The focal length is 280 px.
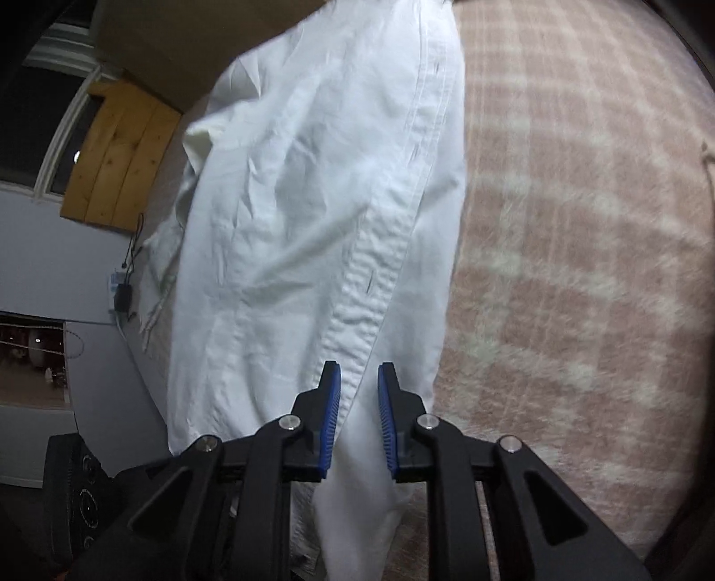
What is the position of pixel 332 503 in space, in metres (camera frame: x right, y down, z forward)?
(-0.013, 0.104, 0.111)

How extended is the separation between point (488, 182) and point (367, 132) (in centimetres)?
7.4

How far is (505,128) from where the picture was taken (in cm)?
10.0

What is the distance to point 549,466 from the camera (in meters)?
0.075

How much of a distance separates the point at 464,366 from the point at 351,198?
95mm

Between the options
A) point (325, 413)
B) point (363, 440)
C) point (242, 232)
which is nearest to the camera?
point (325, 413)

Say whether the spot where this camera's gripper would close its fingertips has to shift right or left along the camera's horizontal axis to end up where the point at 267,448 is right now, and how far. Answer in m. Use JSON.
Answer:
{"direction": "left", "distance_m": 0.026}

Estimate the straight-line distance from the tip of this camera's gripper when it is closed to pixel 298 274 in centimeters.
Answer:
6.1

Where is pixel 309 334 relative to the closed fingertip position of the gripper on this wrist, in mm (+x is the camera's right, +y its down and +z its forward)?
(-25, -18, 8)

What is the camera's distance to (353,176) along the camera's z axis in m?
0.134

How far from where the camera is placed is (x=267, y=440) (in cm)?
6.8

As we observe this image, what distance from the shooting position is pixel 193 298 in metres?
0.180

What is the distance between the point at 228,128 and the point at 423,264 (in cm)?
19.3

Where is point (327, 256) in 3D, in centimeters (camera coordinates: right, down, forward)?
(-1.5, -2.1, 13.7)

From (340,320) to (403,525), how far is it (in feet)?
0.371

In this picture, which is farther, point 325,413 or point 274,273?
point 274,273

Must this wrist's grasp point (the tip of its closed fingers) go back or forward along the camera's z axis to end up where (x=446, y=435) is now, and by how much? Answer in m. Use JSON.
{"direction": "back", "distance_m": 0.061}

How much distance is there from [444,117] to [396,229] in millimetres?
70

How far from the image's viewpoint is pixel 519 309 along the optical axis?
94 mm

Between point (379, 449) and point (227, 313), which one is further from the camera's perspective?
point (227, 313)

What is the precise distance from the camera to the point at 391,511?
10.3 centimetres

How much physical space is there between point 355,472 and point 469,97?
0.201 m

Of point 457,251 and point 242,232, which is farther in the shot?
point 242,232

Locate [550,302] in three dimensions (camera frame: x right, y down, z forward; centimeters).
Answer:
(7.4, 0.2, 8.7)

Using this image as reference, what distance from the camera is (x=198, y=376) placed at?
17.0 cm

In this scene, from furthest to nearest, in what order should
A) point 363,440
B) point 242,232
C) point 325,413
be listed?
point 242,232 > point 363,440 > point 325,413

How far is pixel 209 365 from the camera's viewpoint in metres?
0.167
